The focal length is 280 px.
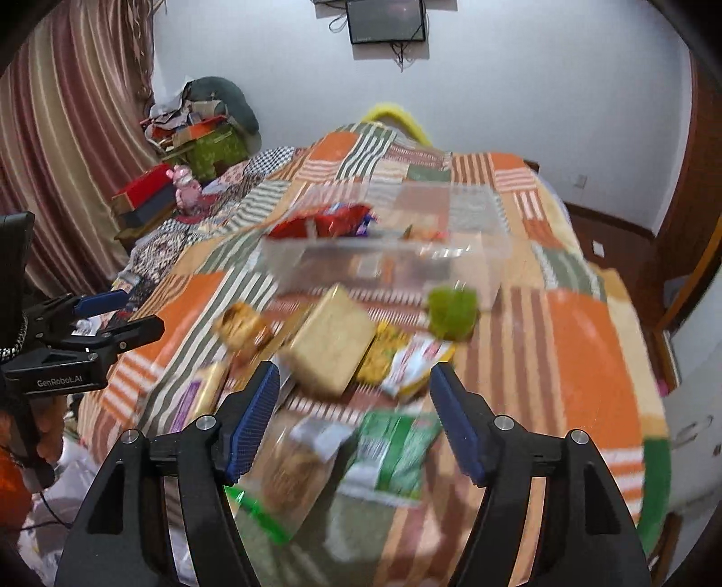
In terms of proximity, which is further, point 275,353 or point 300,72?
point 300,72

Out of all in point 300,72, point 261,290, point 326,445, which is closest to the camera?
point 326,445

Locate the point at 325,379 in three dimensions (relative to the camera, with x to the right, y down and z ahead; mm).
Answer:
(-20, 58, 197)

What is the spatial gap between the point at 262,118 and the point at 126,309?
1.491 meters

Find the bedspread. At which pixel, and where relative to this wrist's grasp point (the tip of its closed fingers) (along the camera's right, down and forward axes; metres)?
(586, 361), offset (0.224, 0.022, 0.064)

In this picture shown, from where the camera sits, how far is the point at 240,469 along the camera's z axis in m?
0.064

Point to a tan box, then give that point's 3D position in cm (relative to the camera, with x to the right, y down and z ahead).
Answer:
(332,345), at (-1.6, 3.4, 20.8)

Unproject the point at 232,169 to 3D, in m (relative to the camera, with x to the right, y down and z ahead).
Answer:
(-0.591, -0.642, 1.165)

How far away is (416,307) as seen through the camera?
0.282 m

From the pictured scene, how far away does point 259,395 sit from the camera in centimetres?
8.9

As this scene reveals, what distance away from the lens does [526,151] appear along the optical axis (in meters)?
1.244

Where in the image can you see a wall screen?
(385, 20)

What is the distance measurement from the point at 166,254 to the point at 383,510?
91.0cm

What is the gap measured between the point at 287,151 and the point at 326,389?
1.116 metres

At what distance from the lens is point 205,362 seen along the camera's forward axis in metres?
0.290

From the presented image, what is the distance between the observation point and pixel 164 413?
0.783 ft

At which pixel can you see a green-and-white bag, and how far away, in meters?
(392, 451), 0.153 meters

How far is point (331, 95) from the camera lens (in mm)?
1317

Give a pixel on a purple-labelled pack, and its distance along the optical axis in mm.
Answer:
(193, 398), 223 mm

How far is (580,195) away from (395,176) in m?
1.588

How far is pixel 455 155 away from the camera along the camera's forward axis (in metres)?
0.727

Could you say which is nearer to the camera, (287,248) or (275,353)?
(275,353)

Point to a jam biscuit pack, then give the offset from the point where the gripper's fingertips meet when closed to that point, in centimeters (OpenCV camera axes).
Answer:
(242, 324), offset (-11.3, -1.2, 13.8)
